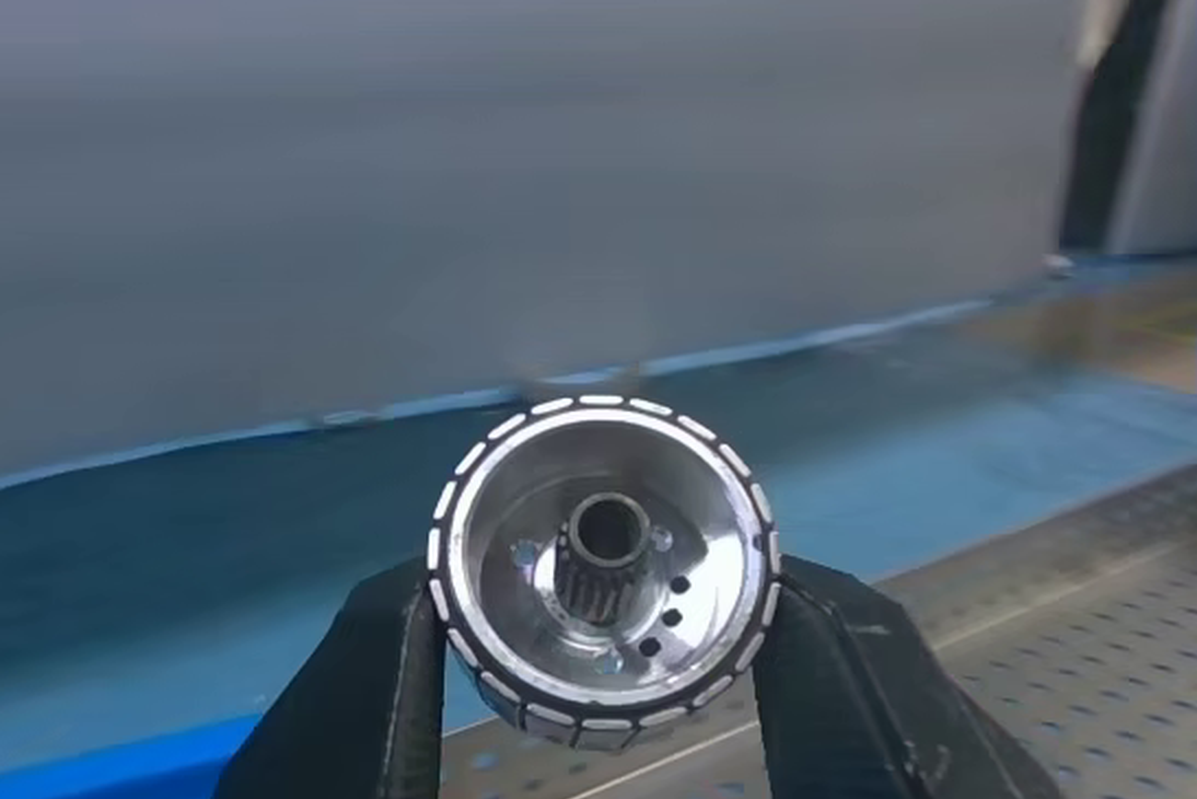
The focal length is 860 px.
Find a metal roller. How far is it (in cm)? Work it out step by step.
Location: (602, 559)
Edges: (507, 420), (698, 708)
Apparent size = sqrt((698 - 507)^2 + (708 - 420)^2) = 346 px
Physical size: about 3.8 cm
Depth = focal length * physical size / apparent size = 860 * 3.8 / 346 = 9.4 cm
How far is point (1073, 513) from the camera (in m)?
0.331
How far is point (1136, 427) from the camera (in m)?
0.483
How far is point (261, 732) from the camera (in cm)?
7.0
